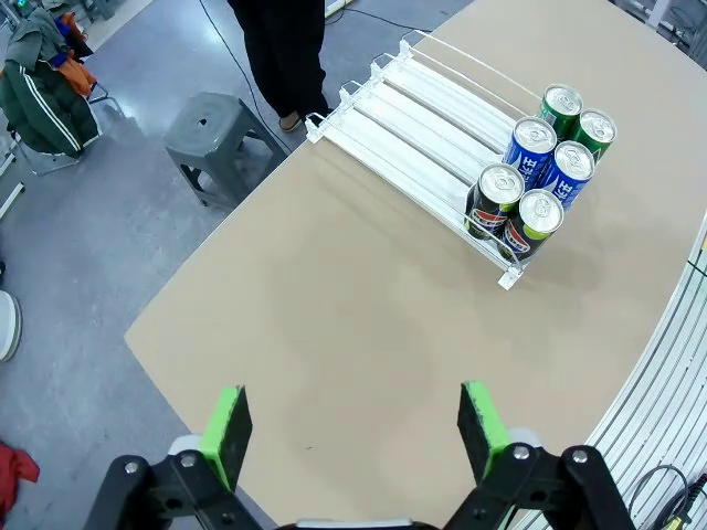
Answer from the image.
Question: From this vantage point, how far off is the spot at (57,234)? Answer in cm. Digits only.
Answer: 170.7

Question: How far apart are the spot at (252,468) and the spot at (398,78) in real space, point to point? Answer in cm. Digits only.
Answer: 63.6

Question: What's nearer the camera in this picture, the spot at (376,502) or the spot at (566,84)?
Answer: spot at (376,502)

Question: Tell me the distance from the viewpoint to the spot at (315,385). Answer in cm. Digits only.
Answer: 49.4

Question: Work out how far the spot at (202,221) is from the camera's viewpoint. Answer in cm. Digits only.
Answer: 161.0

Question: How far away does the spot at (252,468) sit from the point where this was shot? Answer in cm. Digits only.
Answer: 46.9

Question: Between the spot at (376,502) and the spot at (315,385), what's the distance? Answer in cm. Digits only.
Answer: 17.3

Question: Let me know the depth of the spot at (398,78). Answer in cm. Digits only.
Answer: 61.3

